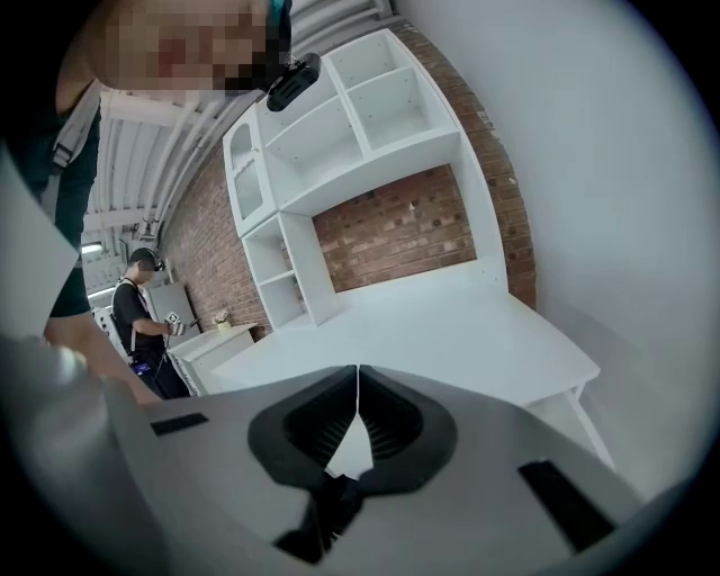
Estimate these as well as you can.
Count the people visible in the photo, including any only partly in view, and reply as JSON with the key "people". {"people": 2}
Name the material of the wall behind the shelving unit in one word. Brick
If you stretched a string from point (357, 194) straight to the brick wall at (395, 231), how long would it be? Best guess: 246 mm.
Camera-to-point (399, 152) range? About 432 mm from the camera.
how about the brick wall at (395, 231), is it farther than 580 mm from the camera yes
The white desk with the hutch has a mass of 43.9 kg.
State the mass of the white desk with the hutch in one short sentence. The white desk with the hutch has a mass of 43.9 kg.
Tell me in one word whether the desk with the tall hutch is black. White
